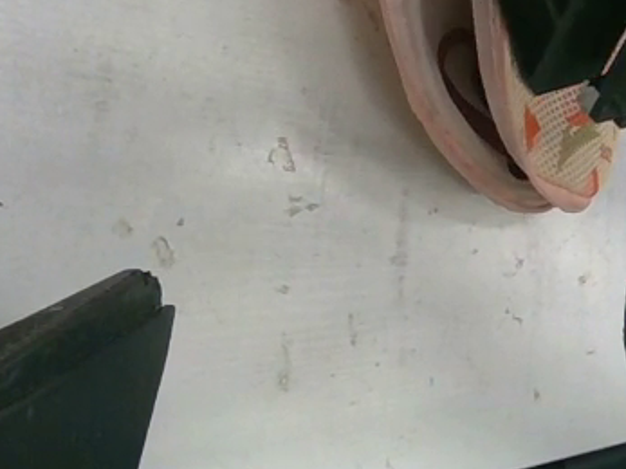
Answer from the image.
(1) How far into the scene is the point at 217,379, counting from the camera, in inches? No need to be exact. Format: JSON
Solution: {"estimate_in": 12}
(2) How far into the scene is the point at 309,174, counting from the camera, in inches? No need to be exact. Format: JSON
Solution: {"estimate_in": 12}
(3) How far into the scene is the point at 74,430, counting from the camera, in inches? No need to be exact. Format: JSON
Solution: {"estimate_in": 5}
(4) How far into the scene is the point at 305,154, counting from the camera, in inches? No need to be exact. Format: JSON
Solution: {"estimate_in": 12}
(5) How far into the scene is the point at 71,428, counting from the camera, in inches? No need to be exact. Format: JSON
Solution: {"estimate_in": 5}
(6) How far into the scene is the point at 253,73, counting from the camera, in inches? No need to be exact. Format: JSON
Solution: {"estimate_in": 12}
